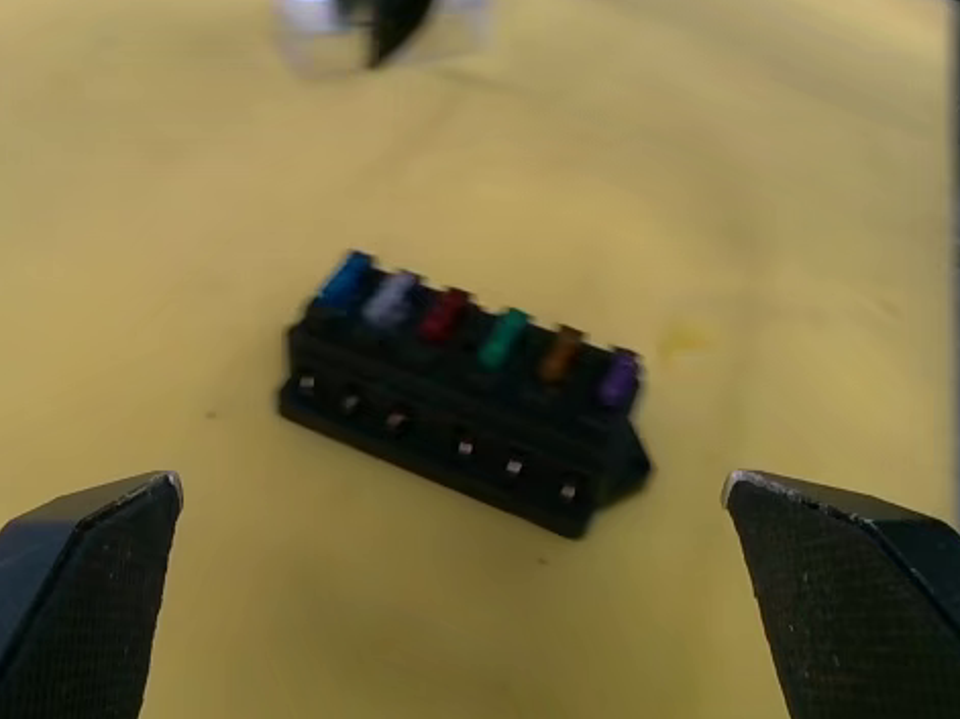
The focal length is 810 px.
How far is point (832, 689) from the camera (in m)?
0.079
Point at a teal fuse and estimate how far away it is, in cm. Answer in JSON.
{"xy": [512, 320], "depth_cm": 21.9}
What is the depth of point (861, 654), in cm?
7.5
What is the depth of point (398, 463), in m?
0.230
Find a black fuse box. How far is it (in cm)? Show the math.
Pixel: (494, 406)
Edges: (297, 324), (649, 464)
Apparent size = √((649 − 297)² + (464 − 324)²) = 379 px
True size ≈ 10.7 cm
Distance = focal length × true size ÷ apparent size = 810 × 10.7 ÷ 379 = 22.9 cm
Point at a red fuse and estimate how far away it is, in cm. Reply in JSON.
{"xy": [441, 320], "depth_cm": 22.0}
